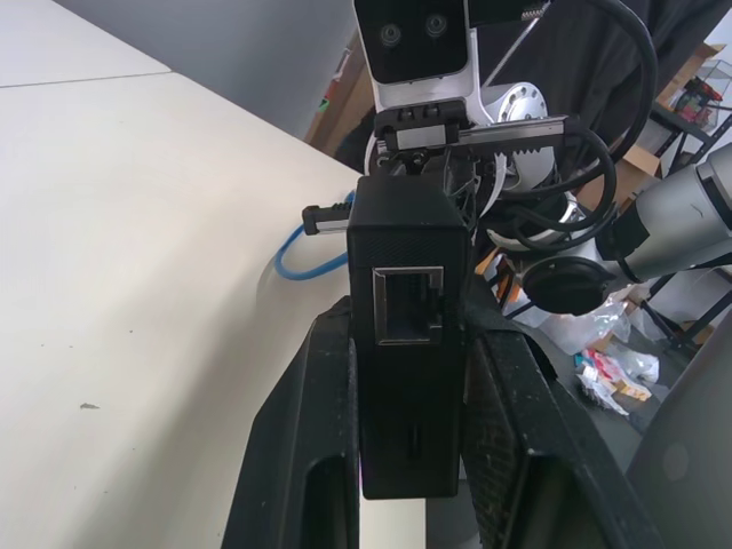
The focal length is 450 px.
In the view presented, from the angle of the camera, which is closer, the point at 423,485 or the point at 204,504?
the point at 423,485

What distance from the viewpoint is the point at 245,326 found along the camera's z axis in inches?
10.88

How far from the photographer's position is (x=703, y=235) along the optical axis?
0.290 metres

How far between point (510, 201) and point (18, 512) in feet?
0.951

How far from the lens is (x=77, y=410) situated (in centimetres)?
18.5

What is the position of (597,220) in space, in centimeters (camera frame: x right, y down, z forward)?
(14.7, -3.6, 28.3)

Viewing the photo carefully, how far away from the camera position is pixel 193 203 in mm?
360

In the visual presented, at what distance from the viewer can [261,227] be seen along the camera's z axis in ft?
1.250

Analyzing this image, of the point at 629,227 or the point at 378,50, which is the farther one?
the point at 629,227

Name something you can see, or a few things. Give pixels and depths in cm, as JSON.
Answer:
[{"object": "box", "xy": [410, 297], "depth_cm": 7.9}]

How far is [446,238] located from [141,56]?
665 mm

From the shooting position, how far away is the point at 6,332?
0.644 feet

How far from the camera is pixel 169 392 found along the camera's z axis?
0.214 meters

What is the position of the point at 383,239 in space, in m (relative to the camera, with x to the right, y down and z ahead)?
(0.003, -0.006, 0.077)

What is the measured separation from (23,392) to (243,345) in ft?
0.351

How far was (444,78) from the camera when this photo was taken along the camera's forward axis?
0.169 meters

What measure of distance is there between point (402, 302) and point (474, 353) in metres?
0.015

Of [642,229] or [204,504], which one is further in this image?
[642,229]
